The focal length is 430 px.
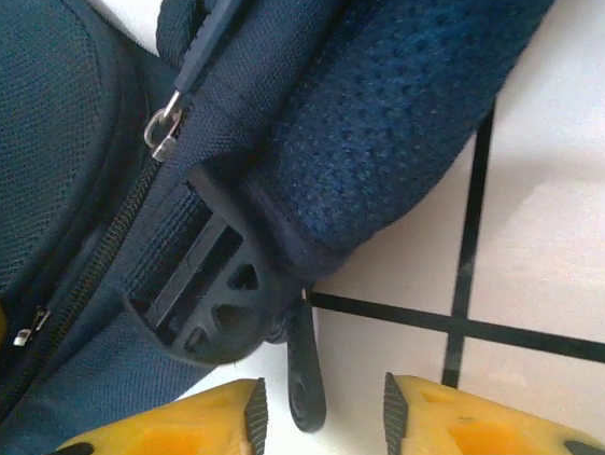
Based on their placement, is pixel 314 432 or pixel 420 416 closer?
pixel 420 416

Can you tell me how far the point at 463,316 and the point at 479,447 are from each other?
0.034m

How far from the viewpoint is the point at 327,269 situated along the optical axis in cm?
8.2

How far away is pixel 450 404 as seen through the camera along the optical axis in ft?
0.237

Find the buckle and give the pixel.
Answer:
[203, 303]

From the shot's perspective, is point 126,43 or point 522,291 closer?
point 522,291

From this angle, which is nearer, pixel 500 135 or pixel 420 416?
pixel 420 416

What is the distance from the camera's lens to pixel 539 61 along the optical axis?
0.101 metres

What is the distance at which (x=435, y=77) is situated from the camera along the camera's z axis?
0.069 meters

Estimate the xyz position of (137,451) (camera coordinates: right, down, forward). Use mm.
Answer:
(-25, 34, 64)

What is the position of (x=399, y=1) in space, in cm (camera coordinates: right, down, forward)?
(1.7, -3.8, 7.3)

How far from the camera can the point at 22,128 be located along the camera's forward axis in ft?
0.426

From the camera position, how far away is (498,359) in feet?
0.295

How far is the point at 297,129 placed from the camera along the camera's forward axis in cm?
8.3

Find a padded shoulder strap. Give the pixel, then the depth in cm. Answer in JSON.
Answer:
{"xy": [403, 120], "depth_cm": 7.1}

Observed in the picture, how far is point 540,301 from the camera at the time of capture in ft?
0.290

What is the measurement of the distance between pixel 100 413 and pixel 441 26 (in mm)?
116

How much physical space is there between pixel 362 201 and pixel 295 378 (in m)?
0.052

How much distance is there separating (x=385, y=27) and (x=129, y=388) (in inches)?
3.85
